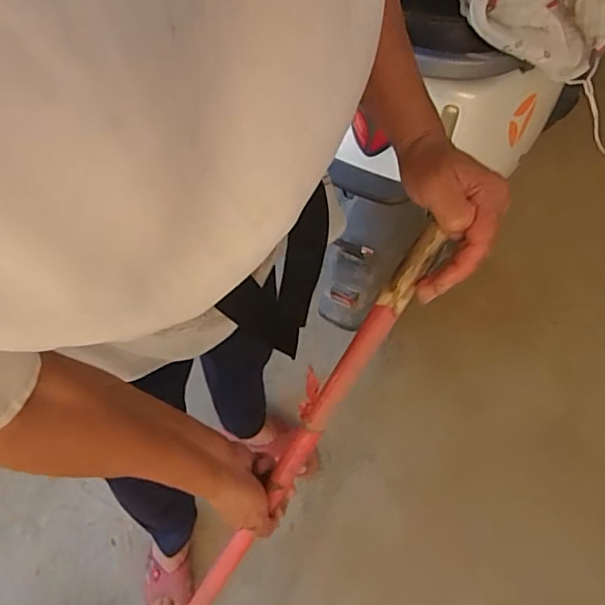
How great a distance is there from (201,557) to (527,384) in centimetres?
78.4

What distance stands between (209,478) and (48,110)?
34.4cm

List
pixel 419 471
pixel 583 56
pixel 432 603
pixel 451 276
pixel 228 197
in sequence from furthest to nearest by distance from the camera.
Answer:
pixel 419 471
pixel 432 603
pixel 583 56
pixel 451 276
pixel 228 197

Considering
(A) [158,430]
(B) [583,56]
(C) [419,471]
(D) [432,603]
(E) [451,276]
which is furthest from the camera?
(C) [419,471]

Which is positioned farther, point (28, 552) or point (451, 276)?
point (28, 552)

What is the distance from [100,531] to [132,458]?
2.566 feet

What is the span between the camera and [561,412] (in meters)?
1.107

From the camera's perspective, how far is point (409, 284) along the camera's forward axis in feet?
1.243

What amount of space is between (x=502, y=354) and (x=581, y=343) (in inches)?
8.54

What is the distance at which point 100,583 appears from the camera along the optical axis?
971 mm

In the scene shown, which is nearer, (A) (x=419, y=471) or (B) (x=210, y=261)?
(B) (x=210, y=261)

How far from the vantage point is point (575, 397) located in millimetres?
1126

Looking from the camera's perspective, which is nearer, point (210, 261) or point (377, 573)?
point (210, 261)

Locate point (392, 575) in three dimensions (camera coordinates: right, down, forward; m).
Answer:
(0.170, 0.515, 0.987)

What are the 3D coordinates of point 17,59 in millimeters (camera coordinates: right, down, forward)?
(-77, -66, 135)

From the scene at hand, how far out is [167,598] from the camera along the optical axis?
0.919m

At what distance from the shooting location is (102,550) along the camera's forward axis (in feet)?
3.280

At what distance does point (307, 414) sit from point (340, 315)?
557 millimetres

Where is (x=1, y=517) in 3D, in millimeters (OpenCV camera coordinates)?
(-594, 423, 1017)

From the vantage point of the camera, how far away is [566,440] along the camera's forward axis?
3.484 ft

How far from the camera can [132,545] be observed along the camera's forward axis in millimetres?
1000

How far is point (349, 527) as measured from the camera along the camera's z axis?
1027mm

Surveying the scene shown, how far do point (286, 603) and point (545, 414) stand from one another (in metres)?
0.652
